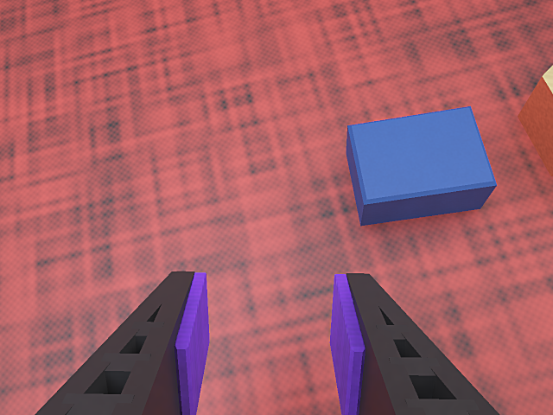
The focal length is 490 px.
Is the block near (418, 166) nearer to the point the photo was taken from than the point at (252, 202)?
yes
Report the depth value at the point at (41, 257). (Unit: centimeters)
15.7 centimeters
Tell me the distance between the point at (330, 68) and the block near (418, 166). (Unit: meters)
0.057 meters
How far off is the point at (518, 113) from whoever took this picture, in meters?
0.160 meters
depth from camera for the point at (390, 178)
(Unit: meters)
0.136 meters
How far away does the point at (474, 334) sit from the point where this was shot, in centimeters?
13.5 centimeters
